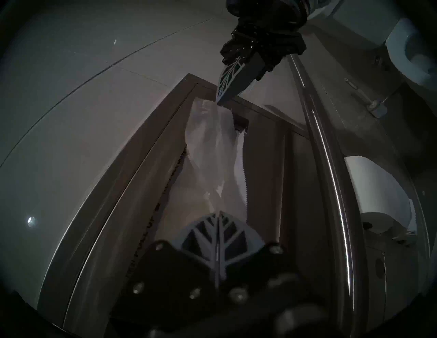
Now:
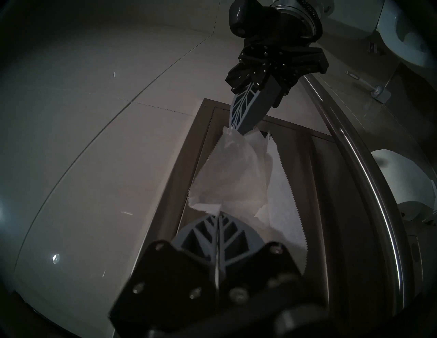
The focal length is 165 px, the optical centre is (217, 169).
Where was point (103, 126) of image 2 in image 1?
[78, 85]
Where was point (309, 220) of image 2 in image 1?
[263, 209]
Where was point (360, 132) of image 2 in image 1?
[343, 138]
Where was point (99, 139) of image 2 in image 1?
[70, 97]
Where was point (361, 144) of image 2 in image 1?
[334, 144]
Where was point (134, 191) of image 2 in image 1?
[90, 151]
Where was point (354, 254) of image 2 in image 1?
[305, 253]
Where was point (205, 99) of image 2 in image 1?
[188, 74]
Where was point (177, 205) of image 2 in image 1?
[128, 171]
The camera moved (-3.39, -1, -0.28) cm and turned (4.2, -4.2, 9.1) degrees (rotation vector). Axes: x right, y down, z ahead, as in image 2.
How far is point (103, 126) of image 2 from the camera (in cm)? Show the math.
Same point in image 1: (78, 85)
Lens distortion: too large to triangulate
Depth: about 22.6 cm
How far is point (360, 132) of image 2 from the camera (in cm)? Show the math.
Same point in image 1: (343, 138)
Lens distortion: too large to triangulate
Depth: about 41.3 cm
